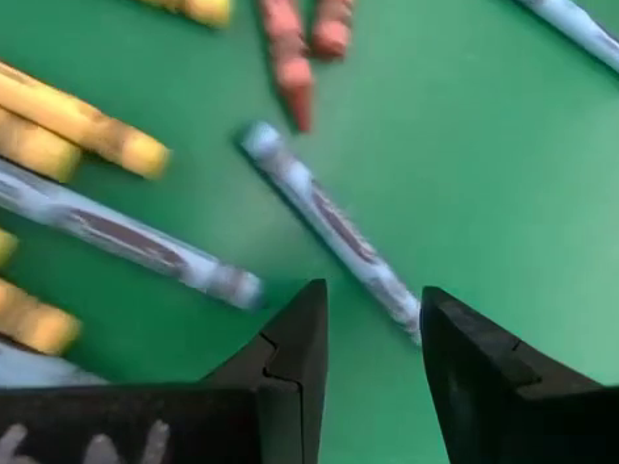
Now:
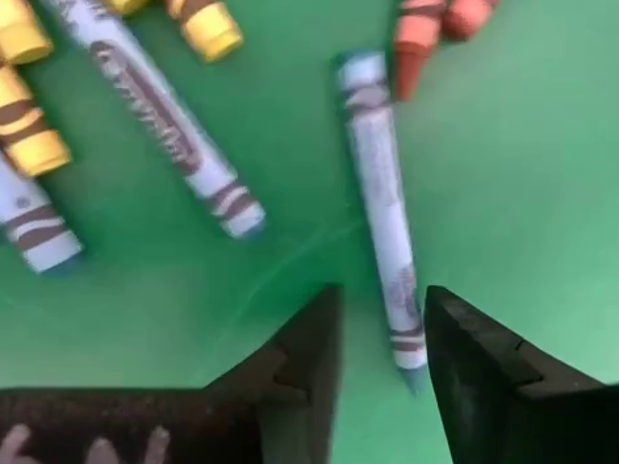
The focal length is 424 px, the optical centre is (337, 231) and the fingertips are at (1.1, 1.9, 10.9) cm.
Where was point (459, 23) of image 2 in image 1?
[327, 46]
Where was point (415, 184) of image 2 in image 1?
[355, 196]
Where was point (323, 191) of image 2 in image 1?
[286, 236]
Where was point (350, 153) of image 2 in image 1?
[290, 202]
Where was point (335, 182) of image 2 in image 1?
[290, 225]
